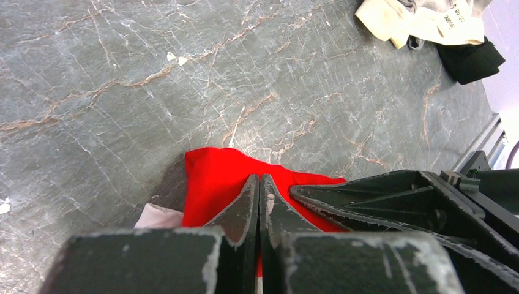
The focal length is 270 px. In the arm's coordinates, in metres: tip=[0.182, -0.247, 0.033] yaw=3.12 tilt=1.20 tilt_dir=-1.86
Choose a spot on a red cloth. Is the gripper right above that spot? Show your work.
Red cloth: at (218, 168)
Going straight down, the gripper lands at: (236, 184)
Error right in the image ≈ -0.027 m
Error up in the image ≈ 0.004 m
Image right, in the arm's axes = (cos(yaw), sin(yaw)) = (cos(3.12), sin(3.12)) = (-1.000, 0.022)
Image up, in the arm's axes = (-sin(yaw), cos(yaw)) = (-0.022, -1.000)
Move = error right * image right + error up * image up = -0.027 * (-1.000, 0.022) + 0.004 * (-0.022, -1.000) = (0.027, -0.005) m
New position = tip + move = (0.182, -0.247) + (0.027, -0.005) = (0.209, -0.252) m
Distance to move = sqrt(0.027^2 + (-0.005)^2) = 0.027 m
Lined up (within 0.02 m)? 0.027 >= 0.02, so no
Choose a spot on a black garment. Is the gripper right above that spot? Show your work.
Black garment: at (470, 61)
Going straight down, the gripper lands at: (236, 184)
Error right in the image ≈ 0.375 m
Error up in the image ≈ 0.200 m
Image right, in the arm's axes = (cos(yaw), sin(yaw)) = (cos(3.12), sin(3.12)) = (-1.000, 0.022)
Image up, in the arm's axes = (-sin(yaw), cos(yaw)) = (-0.022, -1.000)
Move = error right * image right + error up * image up = 0.375 * (-1.000, 0.022) + 0.200 * (-0.022, -1.000) = (-0.379, -0.192) m
New position = tip + move = (0.182, -0.247) + (-0.379, -0.192) = (-0.197, -0.439) m
Distance to move = sqrt((-0.379)^2 + (-0.192)^2) = 0.425 m
Lined up (within 0.02 m)? 0.425 >= 0.02, so no
